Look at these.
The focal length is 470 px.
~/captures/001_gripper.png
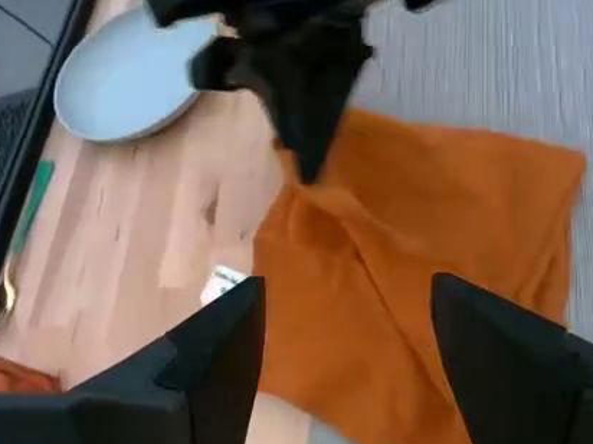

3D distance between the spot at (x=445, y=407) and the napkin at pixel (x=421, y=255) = 10.3 cm
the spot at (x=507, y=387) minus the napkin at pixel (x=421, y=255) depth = -26.2 cm
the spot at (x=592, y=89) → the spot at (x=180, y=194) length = 36.7 cm
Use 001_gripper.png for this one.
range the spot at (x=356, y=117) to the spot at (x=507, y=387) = 35.4 cm
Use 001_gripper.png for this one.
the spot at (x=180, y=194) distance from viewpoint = 44.4 cm
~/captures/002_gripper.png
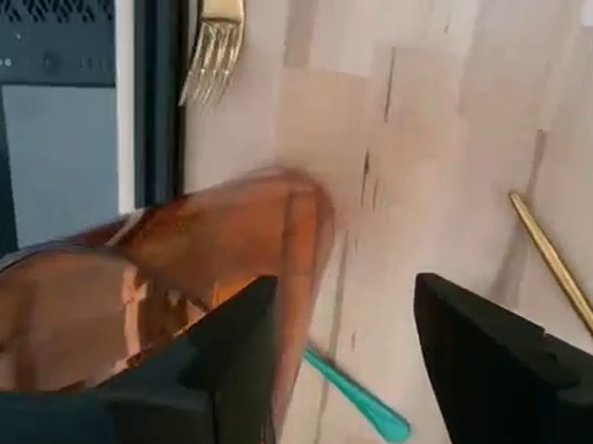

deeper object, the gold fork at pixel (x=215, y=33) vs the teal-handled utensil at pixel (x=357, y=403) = the teal-handled utensil
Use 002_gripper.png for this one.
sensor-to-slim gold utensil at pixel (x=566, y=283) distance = 22.4 cm
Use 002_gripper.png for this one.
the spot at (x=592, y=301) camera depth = 23.0 cm
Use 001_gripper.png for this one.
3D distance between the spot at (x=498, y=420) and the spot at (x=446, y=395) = 24.5 cm
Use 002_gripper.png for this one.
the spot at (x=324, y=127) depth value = 23.7 cm
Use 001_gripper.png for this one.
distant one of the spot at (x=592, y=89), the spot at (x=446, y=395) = the spot at (x=592, y=89)
